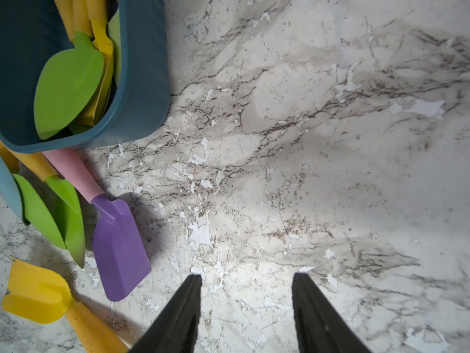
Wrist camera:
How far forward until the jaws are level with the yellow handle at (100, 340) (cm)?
4.4 cm along the approach axis.
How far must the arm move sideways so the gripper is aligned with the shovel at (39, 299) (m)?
Probably 0.258 m left.
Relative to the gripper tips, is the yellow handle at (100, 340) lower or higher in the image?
The yellow handle at (100, 340) is lower in the image.
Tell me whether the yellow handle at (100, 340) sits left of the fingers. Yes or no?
Yes.
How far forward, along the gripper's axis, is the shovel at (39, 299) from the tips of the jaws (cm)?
About 9.3 cm, forward only.
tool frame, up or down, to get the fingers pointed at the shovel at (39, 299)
It's down in the gripper's frame.
